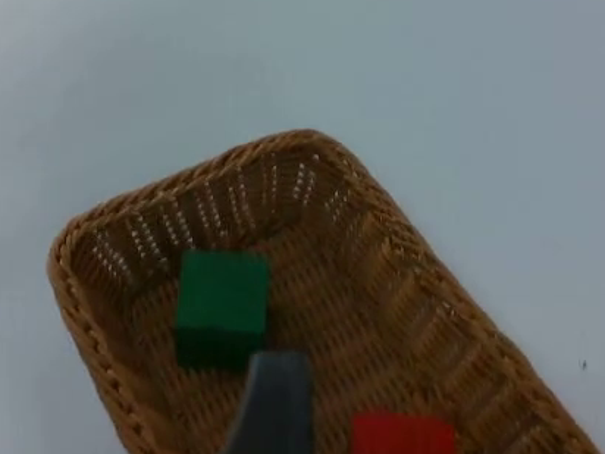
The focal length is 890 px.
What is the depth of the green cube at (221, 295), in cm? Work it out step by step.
True span ~ 6.6 cm
Edges: (217, 367), (225, 253)
Span in pixels = sqrt((225 - 217)**2 + (367 - 253)**2) = 114 px
Distance = focal length * true span / span in pixels = 890 * 6.6 / 114 = 51.5 cm
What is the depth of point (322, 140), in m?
0.549
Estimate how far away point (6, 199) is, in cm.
60.0
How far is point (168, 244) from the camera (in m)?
0.547
